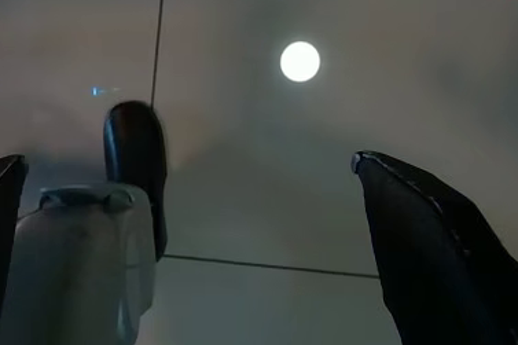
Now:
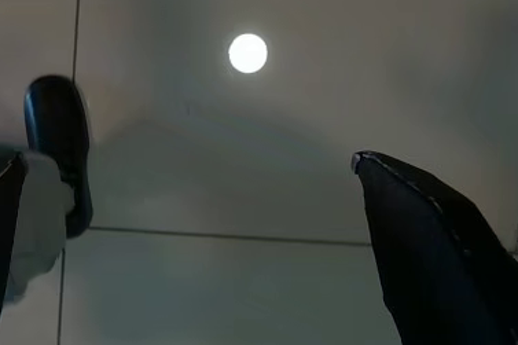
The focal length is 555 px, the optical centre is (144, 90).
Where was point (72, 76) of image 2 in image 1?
[151, 101]
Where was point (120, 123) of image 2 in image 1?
[198, 150]
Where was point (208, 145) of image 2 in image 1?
[288, 175]
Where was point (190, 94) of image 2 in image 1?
[271, 123]
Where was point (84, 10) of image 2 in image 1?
[165, 35]
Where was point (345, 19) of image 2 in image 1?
[437, 50]
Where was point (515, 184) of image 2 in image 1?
out of view
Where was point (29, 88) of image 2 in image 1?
[109, 114]
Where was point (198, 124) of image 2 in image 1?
[279, 154]
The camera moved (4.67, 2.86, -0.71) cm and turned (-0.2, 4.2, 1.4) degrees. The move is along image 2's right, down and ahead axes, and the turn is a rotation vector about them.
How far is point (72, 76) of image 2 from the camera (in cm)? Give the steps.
Match in image 1: (151, 101)
Lens distortion: small
With the camera's turn undone = (151, 101) rotated by (0.2, -4.2, -1.4) degrees = (111, 99)
Parallax in x = 111 - 72 = 39 px
Pixels from centre = 111 - 144 = -33 px
Depth = (focal length · move right - pixels from centre · move ahead) / parallax = (555 · 4.67 - (-33) · (-0.71)) / 39 = (2591.85 - 23.43) / 39 = 2568.42 / 39 = 65.9 cm
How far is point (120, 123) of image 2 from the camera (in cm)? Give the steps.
Match in image 1: (198, 150)
Lens distortion: small
With the camera's turn undone = (198, 150) rotated by (0.2, -4.2, -1.4) degrees = (159, 147)
Parallax in x = 159 - 120 = 39 px
Pixels from centre = 159 - 144 = 15 px
Depth = (focal length · move right - pixels from centre · move ahead) / parallax = (555 · 4.67 - 15 · (-0.71)) / 39 = (2591.85 - (-10.65)) / 39 = 2602.5 / 39 = 66.7 cm
